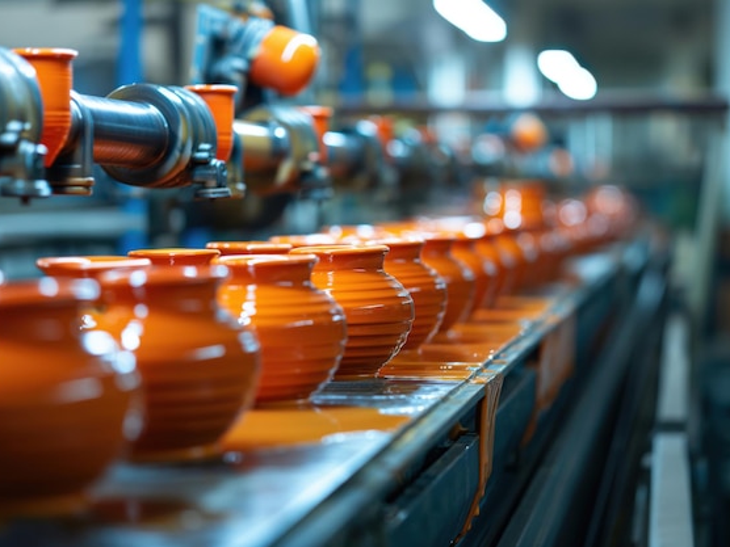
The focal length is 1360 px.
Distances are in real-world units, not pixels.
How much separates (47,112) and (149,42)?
564 centimetres

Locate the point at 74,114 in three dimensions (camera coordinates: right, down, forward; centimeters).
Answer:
(-40, -22, 186)

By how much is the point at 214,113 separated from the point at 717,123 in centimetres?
730

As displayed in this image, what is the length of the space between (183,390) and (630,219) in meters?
13.7

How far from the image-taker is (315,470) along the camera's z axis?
4.53 feet

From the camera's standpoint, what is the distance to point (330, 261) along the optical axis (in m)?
2.07

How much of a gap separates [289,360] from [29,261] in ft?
23.4

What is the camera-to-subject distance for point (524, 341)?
110 inches

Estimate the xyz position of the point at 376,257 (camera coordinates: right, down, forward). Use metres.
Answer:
(0.02, -0.02, 2.11)

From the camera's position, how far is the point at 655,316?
839 centimetres

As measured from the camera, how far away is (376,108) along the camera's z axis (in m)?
7.47

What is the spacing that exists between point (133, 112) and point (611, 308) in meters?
5.01

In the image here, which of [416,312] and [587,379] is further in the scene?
[587,379]

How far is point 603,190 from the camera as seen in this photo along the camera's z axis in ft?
48.8

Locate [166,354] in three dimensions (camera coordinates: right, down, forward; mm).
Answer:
(-199, 81, 1359)

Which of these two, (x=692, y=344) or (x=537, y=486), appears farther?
(x=692, y=344)

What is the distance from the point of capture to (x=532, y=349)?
115 inches

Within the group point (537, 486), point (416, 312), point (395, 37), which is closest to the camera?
point (416, 312)

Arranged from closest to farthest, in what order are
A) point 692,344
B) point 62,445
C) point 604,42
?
point 62,445 < point 692,344 < point 604,42

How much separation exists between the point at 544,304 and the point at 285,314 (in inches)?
87.2

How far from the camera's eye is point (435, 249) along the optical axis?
2.83 metres

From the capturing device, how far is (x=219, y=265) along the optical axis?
1.80 metres

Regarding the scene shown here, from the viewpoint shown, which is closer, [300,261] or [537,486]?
[300,261]
